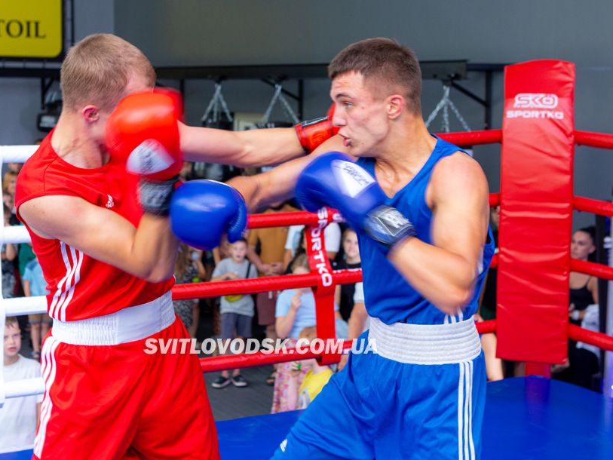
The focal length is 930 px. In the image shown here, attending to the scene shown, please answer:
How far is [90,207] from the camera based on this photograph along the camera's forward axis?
1.86 meters

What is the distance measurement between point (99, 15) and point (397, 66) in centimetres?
1105

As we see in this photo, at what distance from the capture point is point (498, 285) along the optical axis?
3.55m

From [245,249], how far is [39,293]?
153 cm

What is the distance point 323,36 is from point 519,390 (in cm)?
553

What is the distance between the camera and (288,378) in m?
4.46

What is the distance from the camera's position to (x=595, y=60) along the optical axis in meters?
5.99

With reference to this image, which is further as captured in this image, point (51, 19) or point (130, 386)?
point (51, 19)

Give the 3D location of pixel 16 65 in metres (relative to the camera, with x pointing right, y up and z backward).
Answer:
(-3.67, 2.08, -11.55)

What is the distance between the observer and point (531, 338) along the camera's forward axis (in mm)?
3582

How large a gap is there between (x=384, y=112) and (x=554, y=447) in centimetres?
157

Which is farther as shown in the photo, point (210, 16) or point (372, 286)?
point (210, 16)

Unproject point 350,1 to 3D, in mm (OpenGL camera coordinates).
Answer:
(388, 1990, -8070)

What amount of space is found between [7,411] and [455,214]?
2.43 m

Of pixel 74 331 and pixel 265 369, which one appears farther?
pixel 265 369

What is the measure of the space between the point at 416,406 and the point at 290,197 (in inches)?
22.7

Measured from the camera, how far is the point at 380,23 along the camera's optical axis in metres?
7.72

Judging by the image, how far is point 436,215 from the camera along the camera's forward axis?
6.18 feet

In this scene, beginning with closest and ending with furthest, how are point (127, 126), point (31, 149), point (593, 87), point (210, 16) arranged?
point (127, 126) → point (31, 149) → point (593, 87) → point (210, 16)

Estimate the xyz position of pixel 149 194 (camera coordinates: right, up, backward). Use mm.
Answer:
(-300, 69, -1765)

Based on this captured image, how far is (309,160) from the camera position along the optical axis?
221cm

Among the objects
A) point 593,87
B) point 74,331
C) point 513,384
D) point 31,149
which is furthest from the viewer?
point 593,87

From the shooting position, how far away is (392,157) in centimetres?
202
